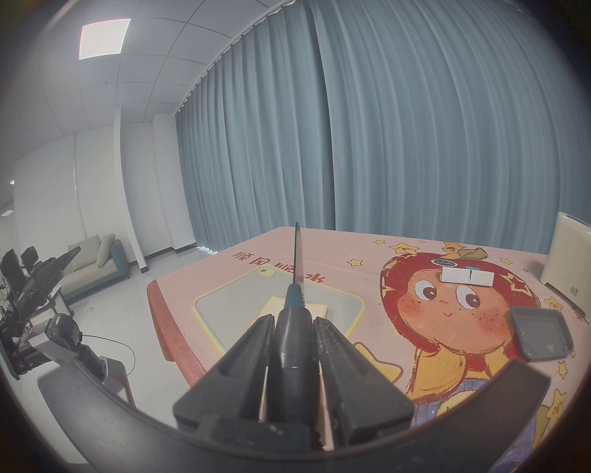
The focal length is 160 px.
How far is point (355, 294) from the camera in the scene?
25.5cm

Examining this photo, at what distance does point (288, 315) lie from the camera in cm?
8.0

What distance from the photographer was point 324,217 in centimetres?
112.8

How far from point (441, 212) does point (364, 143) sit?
60.4 centimetres

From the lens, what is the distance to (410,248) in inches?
15.14

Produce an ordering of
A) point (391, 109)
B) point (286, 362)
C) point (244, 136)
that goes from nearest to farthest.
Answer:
point (286, 362) < point (391, 109) < point (244, 136)

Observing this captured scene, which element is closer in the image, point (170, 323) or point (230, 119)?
point (170, 323)

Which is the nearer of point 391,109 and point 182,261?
point 391,109

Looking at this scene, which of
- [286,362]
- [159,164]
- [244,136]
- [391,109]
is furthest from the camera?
[159,164]

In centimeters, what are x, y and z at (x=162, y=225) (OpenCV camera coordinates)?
(-273.3, -22.7, 270.1)

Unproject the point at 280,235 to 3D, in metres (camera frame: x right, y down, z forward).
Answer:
(-0.056, -0.002, 0.620)

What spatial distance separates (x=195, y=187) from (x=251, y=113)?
66.45 inches

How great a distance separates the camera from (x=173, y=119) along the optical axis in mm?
2285

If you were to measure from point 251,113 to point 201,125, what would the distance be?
3.776ft

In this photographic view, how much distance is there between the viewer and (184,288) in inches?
12.29

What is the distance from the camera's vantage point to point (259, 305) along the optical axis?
253 millimetres

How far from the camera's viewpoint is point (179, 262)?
2431mm

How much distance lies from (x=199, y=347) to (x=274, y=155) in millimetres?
1412

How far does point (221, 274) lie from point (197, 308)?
0.411 feet

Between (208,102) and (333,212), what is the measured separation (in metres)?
2.224

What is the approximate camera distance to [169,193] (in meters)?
2.580

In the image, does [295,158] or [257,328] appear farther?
[295,158]

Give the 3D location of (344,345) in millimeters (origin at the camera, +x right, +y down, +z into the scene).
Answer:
(22, 49, 61)
